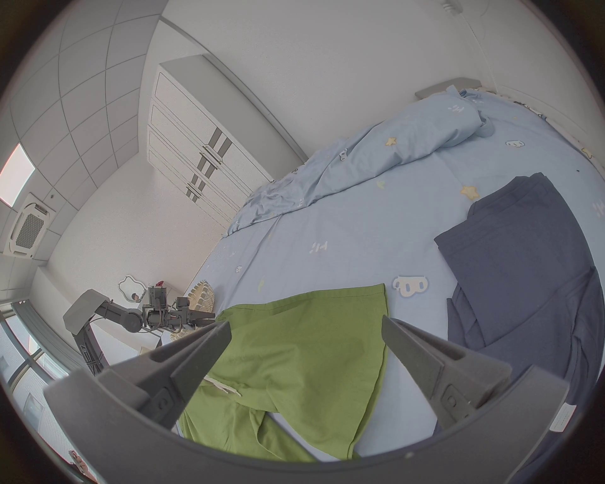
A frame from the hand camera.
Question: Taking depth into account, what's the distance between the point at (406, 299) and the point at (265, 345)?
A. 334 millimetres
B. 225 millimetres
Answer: B

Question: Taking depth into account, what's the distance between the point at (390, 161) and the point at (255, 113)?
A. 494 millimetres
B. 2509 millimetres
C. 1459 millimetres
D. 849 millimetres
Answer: C

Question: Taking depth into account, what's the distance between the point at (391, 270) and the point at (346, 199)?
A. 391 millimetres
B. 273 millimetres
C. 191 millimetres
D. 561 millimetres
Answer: B

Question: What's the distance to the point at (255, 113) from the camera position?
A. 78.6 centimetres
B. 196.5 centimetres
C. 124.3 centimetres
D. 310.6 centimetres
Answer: C

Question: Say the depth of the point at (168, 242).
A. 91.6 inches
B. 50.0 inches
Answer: A

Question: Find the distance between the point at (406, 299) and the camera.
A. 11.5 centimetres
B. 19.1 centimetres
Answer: B

